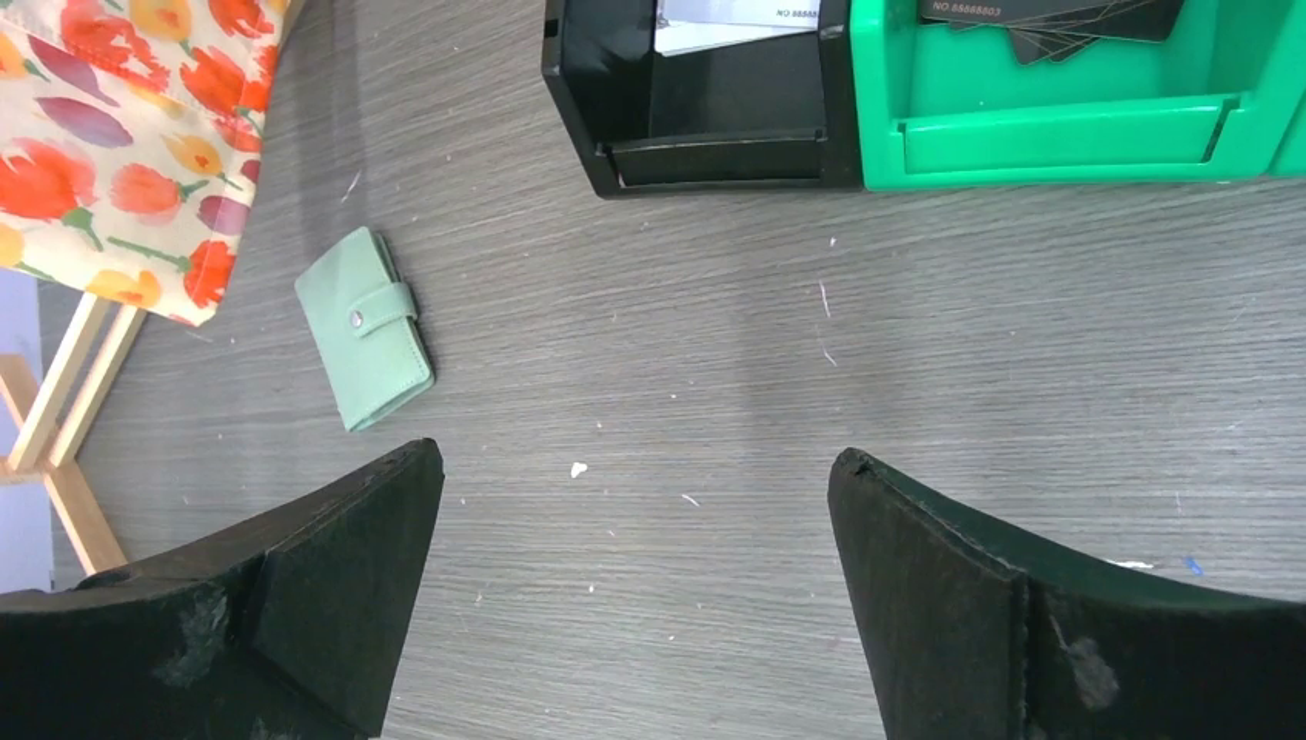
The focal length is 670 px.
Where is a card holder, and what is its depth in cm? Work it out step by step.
Location: (356, 299)
Opposite edges: (336, 245), (395, 409)
Size in pixels = √((395 - 336)² + (409 - 245)²) = 174 px
True size ≈ 10.9 cm
Distance = focal length × true size / size in pixels = 670 × 10.9 / 174 = 42.0 cm
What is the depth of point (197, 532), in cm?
50.8
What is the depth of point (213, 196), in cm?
33.3
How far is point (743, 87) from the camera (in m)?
0.30
